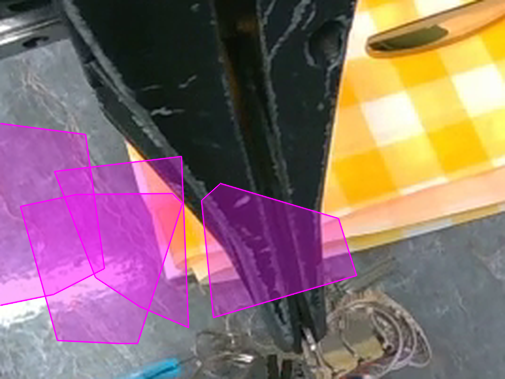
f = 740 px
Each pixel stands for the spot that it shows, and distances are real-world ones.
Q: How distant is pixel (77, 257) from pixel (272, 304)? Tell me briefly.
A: 210 mm or so.
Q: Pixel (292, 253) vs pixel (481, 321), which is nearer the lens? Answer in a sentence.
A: Pixel (292, 253) is nearer the lens.
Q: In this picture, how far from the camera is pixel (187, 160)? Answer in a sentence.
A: I'd estimate 131 mm.
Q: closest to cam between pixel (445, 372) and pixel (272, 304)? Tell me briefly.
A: pixel (272, 304)
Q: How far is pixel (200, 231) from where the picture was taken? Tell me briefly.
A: Close to 342 mm.
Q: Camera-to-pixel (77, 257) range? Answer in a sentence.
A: That's 351 mm.
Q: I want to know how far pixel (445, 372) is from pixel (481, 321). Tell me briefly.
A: About 31 mm.
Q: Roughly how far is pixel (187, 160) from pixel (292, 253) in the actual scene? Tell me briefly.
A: Straight line: 35 mm.
